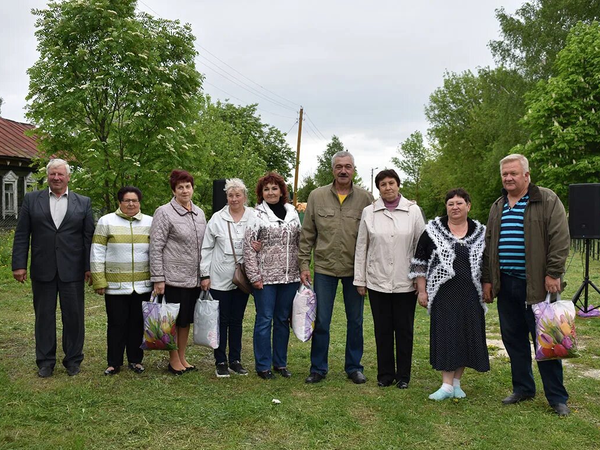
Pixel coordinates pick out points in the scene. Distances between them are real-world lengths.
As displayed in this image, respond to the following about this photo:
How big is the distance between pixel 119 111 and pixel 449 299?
8.85 metres

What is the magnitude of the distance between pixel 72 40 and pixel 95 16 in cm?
67

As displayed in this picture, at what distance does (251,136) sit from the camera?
3999 centimetres

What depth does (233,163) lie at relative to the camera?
2405 cm

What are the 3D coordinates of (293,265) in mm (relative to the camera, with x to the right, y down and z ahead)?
(-54, 362, 5198)

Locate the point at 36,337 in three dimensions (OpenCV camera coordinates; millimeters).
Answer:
(-2311, 988, 5179)

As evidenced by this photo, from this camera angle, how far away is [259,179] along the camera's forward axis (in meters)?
5.30

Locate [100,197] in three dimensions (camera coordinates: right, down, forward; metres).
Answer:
(-3.89, -0.53, 11.51)

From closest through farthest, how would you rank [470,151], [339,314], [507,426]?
[507,426]
[339,314]
[470,151]

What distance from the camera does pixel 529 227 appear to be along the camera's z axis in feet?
13.9

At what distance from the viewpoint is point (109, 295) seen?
5173mm

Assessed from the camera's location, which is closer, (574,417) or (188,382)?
(574,417)

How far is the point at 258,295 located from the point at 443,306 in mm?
1612

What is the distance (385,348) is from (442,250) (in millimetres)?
1040

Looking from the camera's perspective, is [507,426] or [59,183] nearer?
[507,426]

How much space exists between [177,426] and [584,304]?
753 centimetres

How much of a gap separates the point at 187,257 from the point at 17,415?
1796 millimetres

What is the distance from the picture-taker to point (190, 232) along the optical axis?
5.25 metres

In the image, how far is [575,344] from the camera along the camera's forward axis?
4.09 metres

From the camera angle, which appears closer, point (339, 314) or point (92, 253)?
point (92, 253)

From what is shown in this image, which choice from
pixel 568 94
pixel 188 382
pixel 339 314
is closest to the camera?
pixel 188 382

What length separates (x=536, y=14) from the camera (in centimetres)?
2780

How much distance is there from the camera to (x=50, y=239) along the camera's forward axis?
5097 mm
